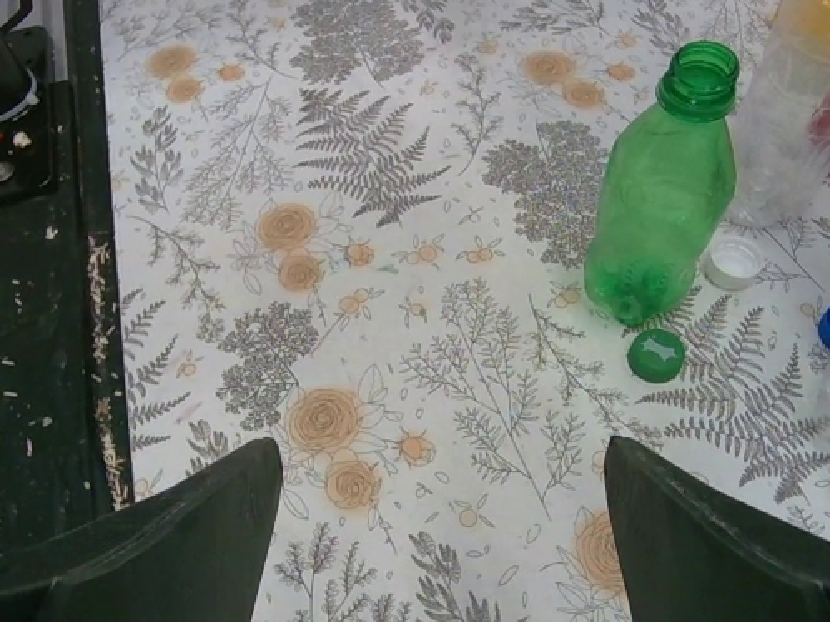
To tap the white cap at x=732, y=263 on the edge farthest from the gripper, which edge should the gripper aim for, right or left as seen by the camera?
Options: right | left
right
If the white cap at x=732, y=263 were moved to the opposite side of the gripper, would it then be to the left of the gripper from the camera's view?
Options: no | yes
yes
